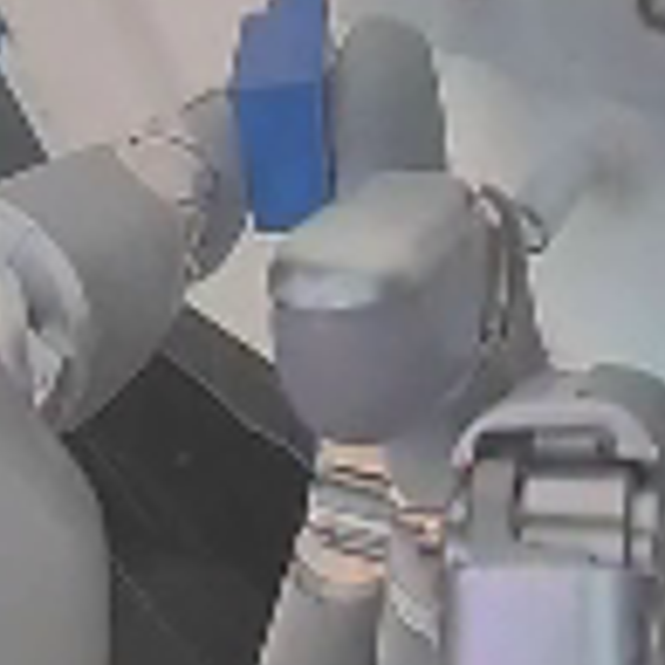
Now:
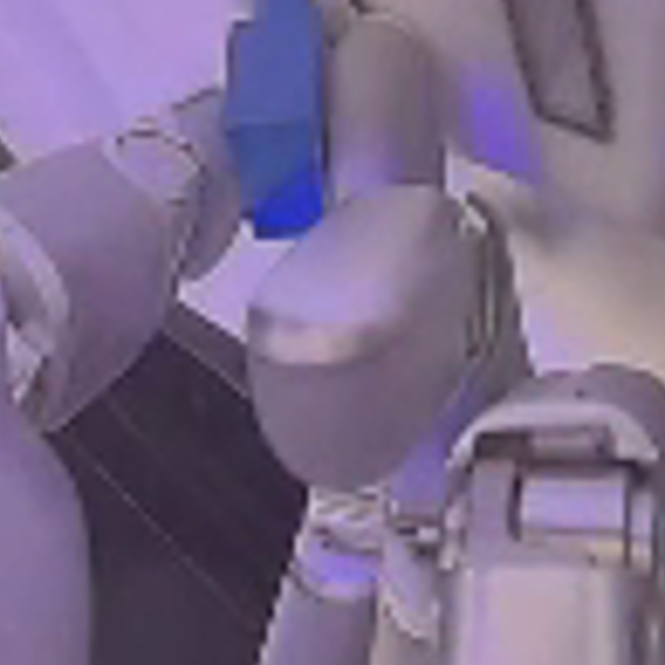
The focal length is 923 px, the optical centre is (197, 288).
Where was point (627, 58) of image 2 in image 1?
out of view
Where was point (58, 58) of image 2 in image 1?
[128, 17]
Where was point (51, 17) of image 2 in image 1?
out of view
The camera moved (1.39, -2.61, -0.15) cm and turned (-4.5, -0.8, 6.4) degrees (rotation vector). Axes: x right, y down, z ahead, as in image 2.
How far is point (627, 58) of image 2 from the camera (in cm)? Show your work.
Same point in image 1: out of view, so can't triangulate
Depth by eye ≈ 9.2 cm
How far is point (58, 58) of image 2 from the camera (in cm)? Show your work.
Same point in image 1: (128, 17)
Lens distortion: too large to triangulate
Depth by eye ≈ 23.9 cm
